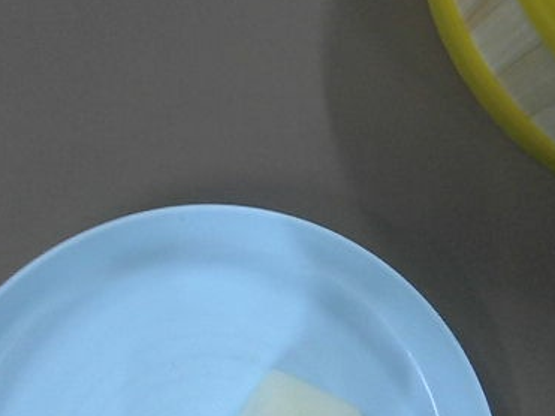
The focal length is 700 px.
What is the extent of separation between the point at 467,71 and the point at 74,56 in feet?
0.453

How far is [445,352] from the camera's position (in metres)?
0.223

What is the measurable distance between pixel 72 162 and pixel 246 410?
0.102 metres

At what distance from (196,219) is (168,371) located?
52mm

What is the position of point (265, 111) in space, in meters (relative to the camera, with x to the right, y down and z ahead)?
(-0.004, -0.034, 0.247)

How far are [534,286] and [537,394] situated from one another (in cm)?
3.7

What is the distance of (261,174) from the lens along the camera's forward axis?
9.59 inches

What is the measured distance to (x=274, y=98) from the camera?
24.8 centimetres

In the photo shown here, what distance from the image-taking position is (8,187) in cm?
23.3

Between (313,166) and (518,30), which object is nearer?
(518,30)

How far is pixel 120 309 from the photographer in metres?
0.227

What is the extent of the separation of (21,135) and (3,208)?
0.085 ft

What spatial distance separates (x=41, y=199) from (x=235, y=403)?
95 millimetres

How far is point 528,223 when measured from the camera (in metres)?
0.252

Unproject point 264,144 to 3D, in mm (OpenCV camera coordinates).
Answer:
(-5, -22, 245)

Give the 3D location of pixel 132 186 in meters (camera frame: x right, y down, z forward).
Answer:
(-0.050, -0.007, 0.238)

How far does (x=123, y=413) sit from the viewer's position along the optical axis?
223mm

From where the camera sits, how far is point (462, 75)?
10.04 inches

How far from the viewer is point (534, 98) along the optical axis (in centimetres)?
22.9

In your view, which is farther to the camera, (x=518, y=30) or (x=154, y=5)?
(x=154, y=5)
